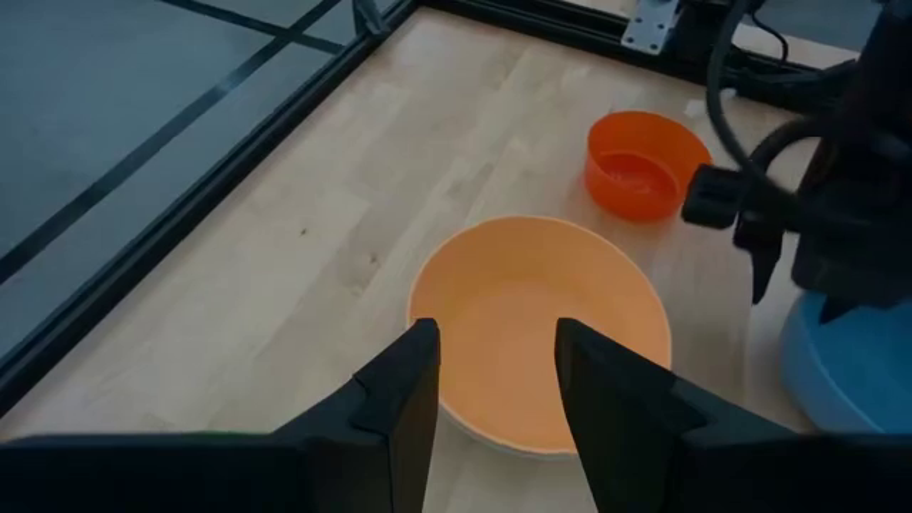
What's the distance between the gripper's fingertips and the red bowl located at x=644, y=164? 43.7 cm
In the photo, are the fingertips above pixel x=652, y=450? yes
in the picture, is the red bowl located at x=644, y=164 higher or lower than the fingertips higher
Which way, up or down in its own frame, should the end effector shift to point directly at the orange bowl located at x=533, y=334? down
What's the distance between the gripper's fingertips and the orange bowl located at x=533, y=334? 25.3 cm
